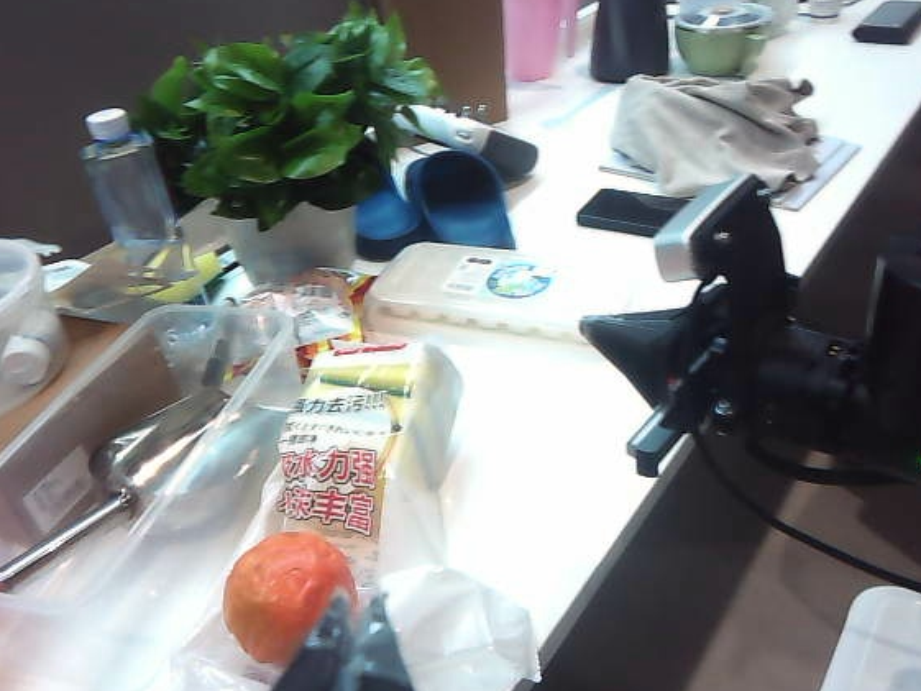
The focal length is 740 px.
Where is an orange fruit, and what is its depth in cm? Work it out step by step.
Pixel: (286, 593)
Opposite edges: (234, 635), (337, 546)
Span in the image = sqrt((337 - 234)**2 + (635 - 546)**2) = 136 px
Real span ~ 7.9 cm
Distance from the camera = focal length * real span / span in the image = 740 * 7.9 / 136 = 43.0 cm
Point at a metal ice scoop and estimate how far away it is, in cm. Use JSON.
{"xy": [145, 452], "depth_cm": 57.1}
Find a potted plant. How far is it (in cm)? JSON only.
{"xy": [294, 112], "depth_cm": 64.2}
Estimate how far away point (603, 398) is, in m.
0.617
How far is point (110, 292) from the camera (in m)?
0.673
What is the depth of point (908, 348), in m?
0.319
